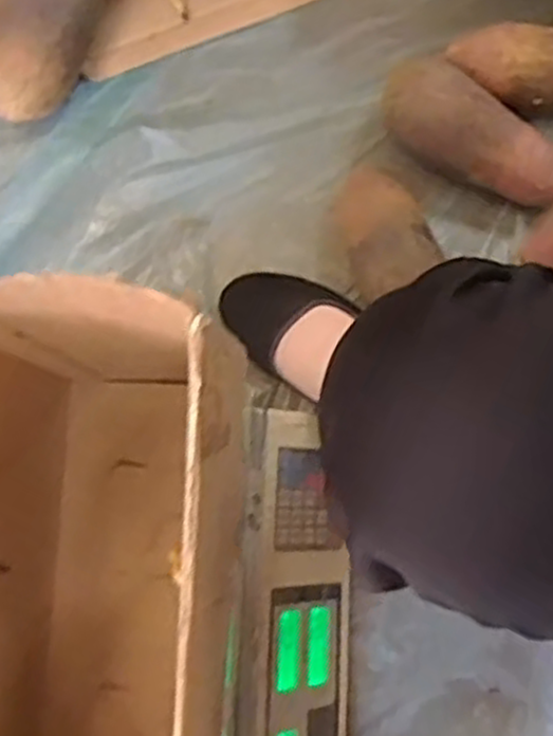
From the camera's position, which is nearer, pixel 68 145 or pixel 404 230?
pixel 404 230

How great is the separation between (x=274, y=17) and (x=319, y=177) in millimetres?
165

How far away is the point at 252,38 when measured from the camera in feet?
2.455

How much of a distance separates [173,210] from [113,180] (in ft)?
0.200

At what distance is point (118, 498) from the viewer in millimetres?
586

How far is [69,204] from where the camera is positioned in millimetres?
720

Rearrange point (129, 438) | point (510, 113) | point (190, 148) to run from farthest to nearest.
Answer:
point (190, 148)
point (510, 113)
point (129, 438)

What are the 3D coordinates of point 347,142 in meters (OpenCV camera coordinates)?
(0.066, -0.209, 0.729)

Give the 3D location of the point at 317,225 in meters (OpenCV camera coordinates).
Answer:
(0.038, -0.129, 0.721)

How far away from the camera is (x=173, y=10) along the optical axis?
0.744 meters

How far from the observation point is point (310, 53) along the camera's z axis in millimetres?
744

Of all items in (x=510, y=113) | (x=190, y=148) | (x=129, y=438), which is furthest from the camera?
(x=190, y=148)

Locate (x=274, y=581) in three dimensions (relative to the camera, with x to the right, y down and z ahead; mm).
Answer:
(-1, 158, 610)

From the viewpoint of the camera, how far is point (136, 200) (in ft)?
2.369

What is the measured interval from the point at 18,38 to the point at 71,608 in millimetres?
471

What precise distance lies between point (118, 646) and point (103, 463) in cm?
13.0

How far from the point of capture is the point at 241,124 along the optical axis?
73.4cm

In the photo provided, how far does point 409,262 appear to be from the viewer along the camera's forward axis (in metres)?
0.647

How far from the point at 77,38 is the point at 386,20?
0.944 feet

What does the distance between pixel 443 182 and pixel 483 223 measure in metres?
0.052

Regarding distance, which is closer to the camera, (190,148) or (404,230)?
(404,230)

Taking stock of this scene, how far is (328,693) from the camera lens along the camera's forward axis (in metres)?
0.639

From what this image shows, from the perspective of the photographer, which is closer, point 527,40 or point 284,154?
point 527,40
